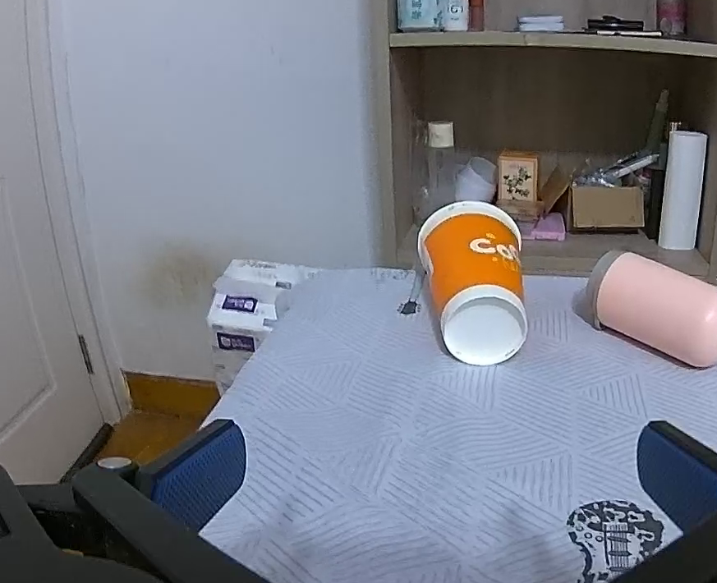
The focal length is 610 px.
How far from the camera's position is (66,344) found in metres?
1.384

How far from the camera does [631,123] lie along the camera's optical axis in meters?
0.959

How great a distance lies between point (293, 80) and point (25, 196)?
25.72 inches

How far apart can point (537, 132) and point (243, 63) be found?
0.608 meters

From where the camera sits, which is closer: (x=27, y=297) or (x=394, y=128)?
(x=394, y=128)

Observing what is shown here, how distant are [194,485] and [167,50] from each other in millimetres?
1285

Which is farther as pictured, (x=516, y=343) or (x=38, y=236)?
(x=38, y=236)

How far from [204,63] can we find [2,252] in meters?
0.591

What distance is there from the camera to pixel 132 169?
1343 mm

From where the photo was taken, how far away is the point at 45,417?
1.307 m

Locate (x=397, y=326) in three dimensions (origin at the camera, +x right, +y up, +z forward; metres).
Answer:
(0.031, -0.028, 0.490)

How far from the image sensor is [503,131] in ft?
3.363

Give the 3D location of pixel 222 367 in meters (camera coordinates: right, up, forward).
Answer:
(-0.249, -0.138, 1.101)

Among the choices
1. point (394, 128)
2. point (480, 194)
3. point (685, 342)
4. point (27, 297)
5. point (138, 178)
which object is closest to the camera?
point (685, 342)

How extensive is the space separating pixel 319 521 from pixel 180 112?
1.150 meters

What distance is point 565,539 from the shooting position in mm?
270

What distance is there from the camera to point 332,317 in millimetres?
515

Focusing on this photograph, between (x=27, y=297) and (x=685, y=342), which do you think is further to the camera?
(x=27, y=297)

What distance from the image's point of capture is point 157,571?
0.070 metres

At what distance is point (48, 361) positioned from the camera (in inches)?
52.01

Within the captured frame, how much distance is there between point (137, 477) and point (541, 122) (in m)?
1.020

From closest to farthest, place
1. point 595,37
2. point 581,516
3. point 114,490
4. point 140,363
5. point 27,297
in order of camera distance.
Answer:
point 114,490 → point 581,516 → point 595,37 → point 27,297 → point 140,363

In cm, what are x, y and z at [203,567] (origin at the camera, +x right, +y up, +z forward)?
(-2.0, -3.4, 6.9)
